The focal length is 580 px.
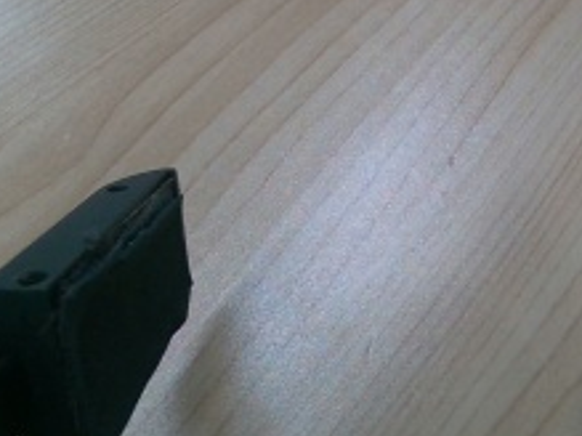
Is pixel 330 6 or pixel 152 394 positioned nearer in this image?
pixel 152 394

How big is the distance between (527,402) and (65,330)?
0.085m

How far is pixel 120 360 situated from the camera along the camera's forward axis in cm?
8.1

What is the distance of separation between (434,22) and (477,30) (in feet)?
0.040

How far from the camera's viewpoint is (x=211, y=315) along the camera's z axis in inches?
4.85

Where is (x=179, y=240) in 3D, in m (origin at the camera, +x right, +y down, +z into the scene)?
(-0.018, 0.004, 0.098)

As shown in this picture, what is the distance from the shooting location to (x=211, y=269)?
0.420ft

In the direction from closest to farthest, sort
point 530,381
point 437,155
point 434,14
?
1. point 530,381
2. point 437,155
3. point 434,14

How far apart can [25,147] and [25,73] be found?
23 millimetres

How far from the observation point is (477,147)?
0.450 ft

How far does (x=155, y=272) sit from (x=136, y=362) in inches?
0.52

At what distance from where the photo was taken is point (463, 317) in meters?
0.118

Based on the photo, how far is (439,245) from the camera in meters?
0.126

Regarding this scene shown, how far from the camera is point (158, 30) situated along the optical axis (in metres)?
0.162

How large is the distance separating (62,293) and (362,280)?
0.068 metres

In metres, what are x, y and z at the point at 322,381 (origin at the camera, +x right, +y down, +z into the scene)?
(0.007, 0.032, 0.115)

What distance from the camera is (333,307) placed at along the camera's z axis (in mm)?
122

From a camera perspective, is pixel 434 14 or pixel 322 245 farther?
pixel 434 14

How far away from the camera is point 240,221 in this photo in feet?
0.436

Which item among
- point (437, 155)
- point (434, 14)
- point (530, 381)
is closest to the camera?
point (530, 381)

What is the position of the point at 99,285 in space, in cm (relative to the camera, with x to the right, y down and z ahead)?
(-2.3, 0.8, 7.5)

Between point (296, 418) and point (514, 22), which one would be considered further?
point (514, 22)

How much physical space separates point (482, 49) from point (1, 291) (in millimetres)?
129
